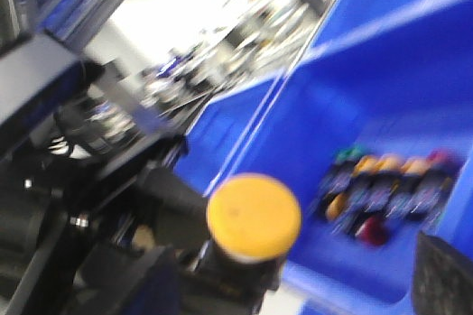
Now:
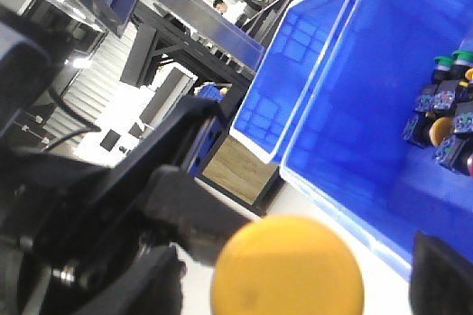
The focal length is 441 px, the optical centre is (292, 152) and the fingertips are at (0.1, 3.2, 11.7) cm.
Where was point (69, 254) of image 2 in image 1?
[82, 208]
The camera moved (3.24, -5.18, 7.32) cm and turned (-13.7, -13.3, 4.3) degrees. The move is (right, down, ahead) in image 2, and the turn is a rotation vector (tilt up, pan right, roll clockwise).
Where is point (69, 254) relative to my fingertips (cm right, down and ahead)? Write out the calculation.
Match in image 1: (82, 208)
Lens distortion: small
Corrected for the turn = (82, 208) rotated by (13.7, 13.3, -4.3) degrees = (198, 112)
Parallax in y = 112 − 254 = -142 px
Pixels from centre = 112 − 152 = -40 px
Depth = (focal length × move down − pixels from centre × move ahead) ÷ parallax = (441 × (-5.18) − (-40) × 7.32) ÷ (-142) = (-2284.38 − (-292.8)) ÷ (-142) = -1991.58 ÷ (-142) = 14.0 cm
Right of the camera = (x − centre x) × depth ÷ focal length = (69 − 292) × 14.0 ÷ 441 = -7.1 cm
Down from the camera = (y − centre y) × depth ÷ focal length = (254 − 152) × 14.0 ÷ 441 = 3.2 cm
From the fingertips = (right, down, depth) − fingertips = (-7.1, 3.2, 14.0) − (0.1, 3.2, 11.7) = (-7.2, 0.0, 2.3) cm
Is that point where the fingertips would close? no
